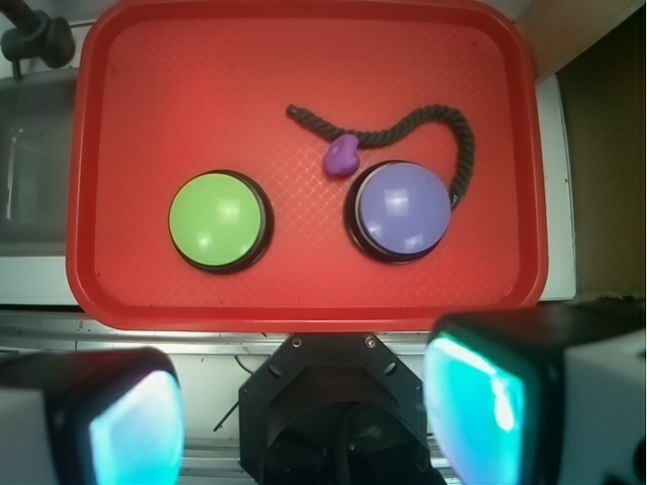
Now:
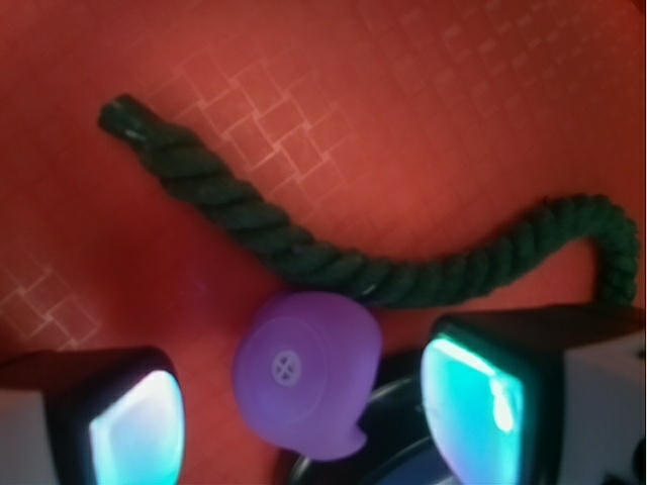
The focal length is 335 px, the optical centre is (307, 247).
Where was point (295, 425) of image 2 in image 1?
[342, 161]
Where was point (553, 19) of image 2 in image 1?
[406, 63]
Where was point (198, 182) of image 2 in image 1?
[312, 121]
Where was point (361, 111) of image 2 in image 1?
[349, 103]
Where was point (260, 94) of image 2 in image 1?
[322, 104]
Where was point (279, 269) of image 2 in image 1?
[334, 138]
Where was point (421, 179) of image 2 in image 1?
[371, 116]
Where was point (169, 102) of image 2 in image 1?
[302, 110]
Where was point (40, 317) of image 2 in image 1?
[274, 166]
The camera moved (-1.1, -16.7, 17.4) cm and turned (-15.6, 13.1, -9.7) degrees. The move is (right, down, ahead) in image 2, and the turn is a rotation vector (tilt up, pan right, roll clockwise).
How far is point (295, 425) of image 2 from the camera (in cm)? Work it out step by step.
Match in image 1: (342, 161)
Lens distortion: small
Without the rotation = (342, 161) rotated by (15.6, -13.1, 9.7) degrees = (289, 56)
Parallax in y = 56 - 425 = -369 px
Pixels from centre = 56 - 247 = -191 px
Depth = (focal length * move down - pixels from centre * move ahead) / parallax = (335 * (-16.7) - (-191) * 17.4) / (-369) = (-5594.5 - (-3323.4)) / (-369) = -2271.1 / (-369) = 6.2 cm
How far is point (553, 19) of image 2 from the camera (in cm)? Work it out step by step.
Match in image 1: (406, 63)
Lens distortion: too large to triangulate
Estimated depth ≈ 8.6 cm
